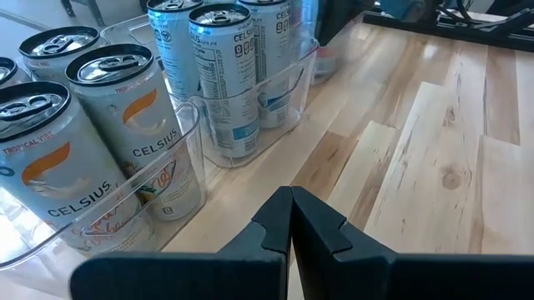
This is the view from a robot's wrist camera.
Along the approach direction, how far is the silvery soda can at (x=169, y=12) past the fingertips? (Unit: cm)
Approx. 16.6 cm
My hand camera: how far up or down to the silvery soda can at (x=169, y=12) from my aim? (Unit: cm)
Up 9.1 cm
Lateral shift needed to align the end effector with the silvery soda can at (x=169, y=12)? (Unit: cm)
Left 9.8 cm
